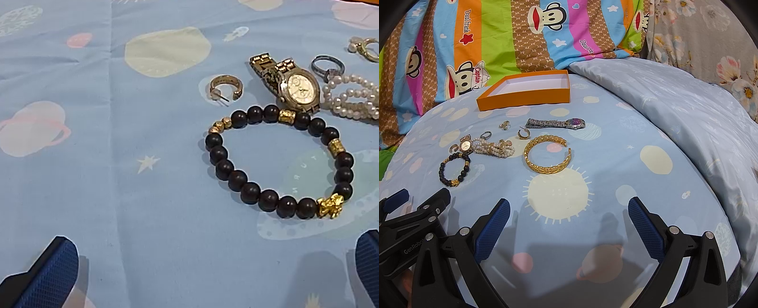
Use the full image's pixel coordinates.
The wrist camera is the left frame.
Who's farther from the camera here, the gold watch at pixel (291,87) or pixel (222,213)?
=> Comparing pixel (222,213) and the gold watch at pixel (291,87), the more distant object is the gold watch at pixel (291,87).
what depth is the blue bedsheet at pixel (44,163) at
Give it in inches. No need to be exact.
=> The distance from the camera to the blue bedsheet at pixel (44,163) is 6 inches.
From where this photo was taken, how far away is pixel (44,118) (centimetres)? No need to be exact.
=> Pixel (44,118) lies at roughly 18 centimetres from the camera.
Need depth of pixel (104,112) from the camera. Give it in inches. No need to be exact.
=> In camera coordinates, pixel (104,112) has a depth of 7 inches.
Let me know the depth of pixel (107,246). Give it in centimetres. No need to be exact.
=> Measured from the camera, pixel (107,246) is 13 centimetres away.
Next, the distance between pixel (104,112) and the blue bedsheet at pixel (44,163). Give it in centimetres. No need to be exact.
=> Pixel (104,112) and the blue bedsheet at pixel (44,163) sit about 4 centimetres from each other.
